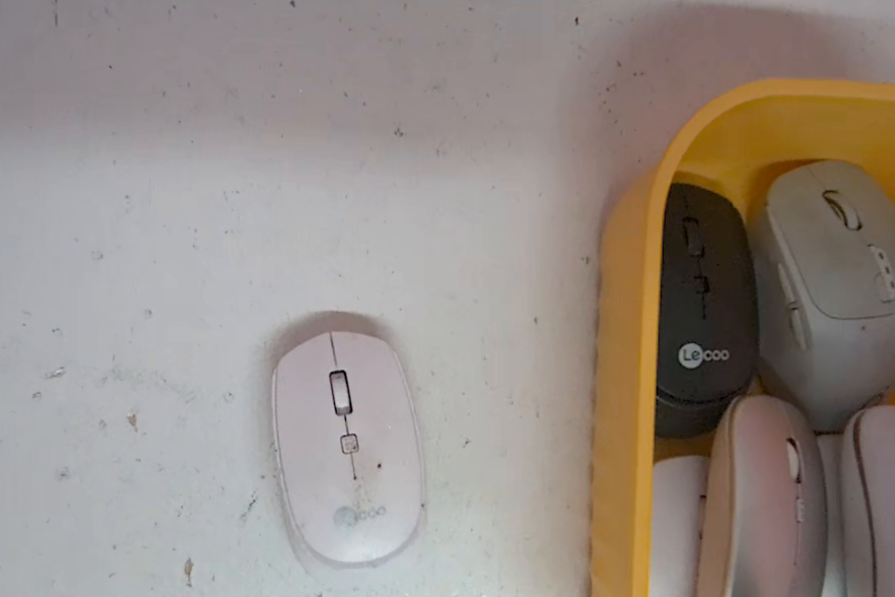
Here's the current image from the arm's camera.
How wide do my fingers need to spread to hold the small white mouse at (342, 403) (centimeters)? 6 cm.
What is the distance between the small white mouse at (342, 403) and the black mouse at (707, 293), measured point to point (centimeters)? 15 cm.
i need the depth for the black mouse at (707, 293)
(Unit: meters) 0.27 m.
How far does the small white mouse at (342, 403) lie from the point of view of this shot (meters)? 0.27 m.
